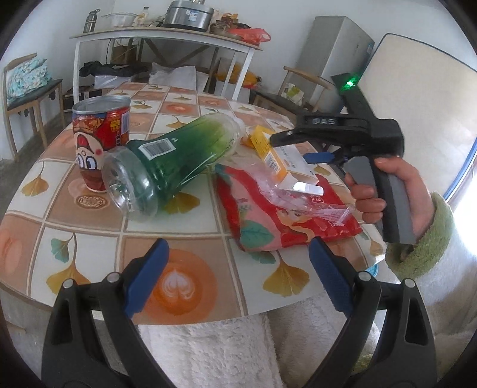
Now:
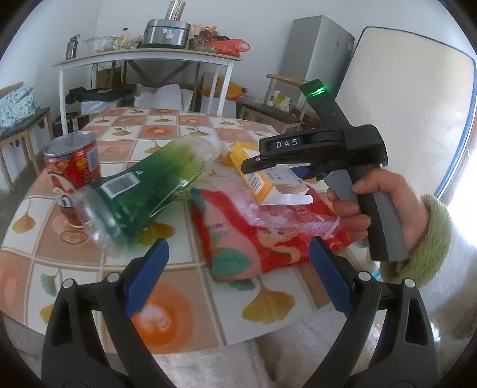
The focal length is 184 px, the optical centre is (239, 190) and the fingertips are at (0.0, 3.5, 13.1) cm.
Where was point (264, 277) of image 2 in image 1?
[283, 252]
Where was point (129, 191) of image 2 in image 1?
[165, 155]
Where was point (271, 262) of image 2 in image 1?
[289, 239]
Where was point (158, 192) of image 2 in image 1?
[190, 162]
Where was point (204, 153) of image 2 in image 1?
[233, 131]
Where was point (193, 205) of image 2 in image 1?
[218, 179]
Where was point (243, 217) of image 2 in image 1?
[265, 196]
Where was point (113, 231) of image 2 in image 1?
[146, 193]
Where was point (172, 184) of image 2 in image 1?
[203, 156]
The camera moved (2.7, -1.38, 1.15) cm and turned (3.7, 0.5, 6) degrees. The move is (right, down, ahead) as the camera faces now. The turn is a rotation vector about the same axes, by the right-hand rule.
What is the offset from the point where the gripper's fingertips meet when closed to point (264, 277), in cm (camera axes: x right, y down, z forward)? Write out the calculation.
In image 1: (283, 252)
Lens distortion: small
Corrected for the turn = (283, 252) rotated by (-3.7, -0.5, -6) degrees = (289, 260)
Disparity in x = 289 - 264 = 25 px
Pixels from centre = 289 - 239 = 50 px
Depth = (focal length * move right - pixels from centre * move ahead) / disparity = (184 * 2.7 - 50 * 1.15) / 25 = (496.8 - 57.5) / 25 = 439.3 / 25 = 17.6 cm
Right of the camera ~ 2.7 cm
Down from the camera ~ 9.2 cm
From the fingertips = (right, down, depth) - fingertips = (2.7, 9.2, 17.6) - (0.0, 3.5, 13.1) = (2.7, 5.7, 4.5) cm
Between the fingers? no
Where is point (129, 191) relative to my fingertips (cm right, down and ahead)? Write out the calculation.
In image 1: (165, 155)
Lens distortion: too large to triangulate
Depth ~ 13.4 cm
Right of the camera ~ -9.3 cm
Down from the camera ~ 0.1 cm
From the fingertips = (right, down, depth) - fingertips = (-9.3, 0.1, 13.4) - (0.0, 3.5, 13.1) = (-9.3, -3.4, 0.3) cm
Between the fingers? no
